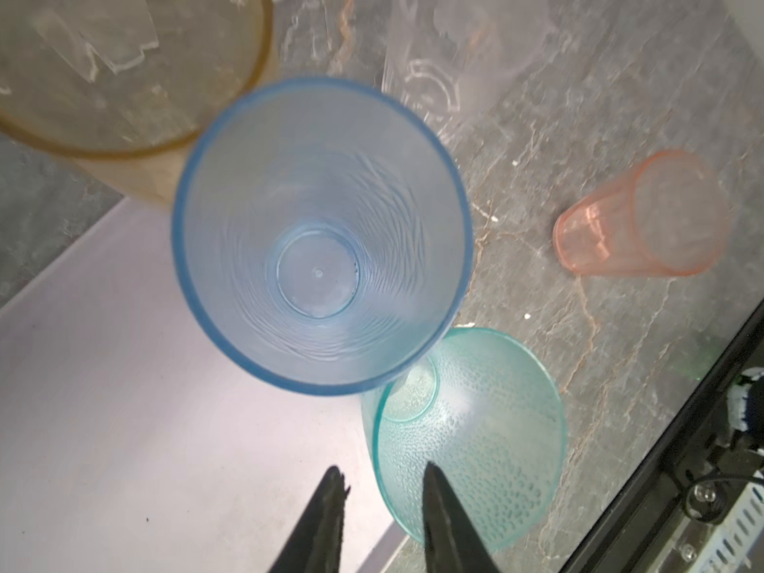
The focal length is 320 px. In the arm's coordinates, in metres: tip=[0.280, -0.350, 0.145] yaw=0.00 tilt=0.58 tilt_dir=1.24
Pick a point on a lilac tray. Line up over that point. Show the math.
Lilac tray: pixel (74, 401)
Spot straight below the gripper: (368, 449)
Gap right in the picture ≈ -0.160 m
Gap up in the picture ≈ 0.000 m
Picture right, in the arm's axes = (cos(yaw), sin(yaw)) = (cos(0.00), sin(0.00)) = (1.000, 0.000)
Picture up, in the arm's axes = (-sin(yaw), cos(yaw)) = (0.000, 1.000)
Move = gap right × picture right + gap up × picture up = -0.160 × (1.000, 0.000) + 0.000 × (0.000, 1.000) = (-0.160, 0.000) m
New position = tip + move = (0.280, -0.350) + (-0.160, 0.000) = (0.120, -0.350) m
Distance to move = √((-0.160)² + 0.000²) = 0.160 m
Already lined up (within 0.02 m)? 0.160 ≥ 0.02, so no
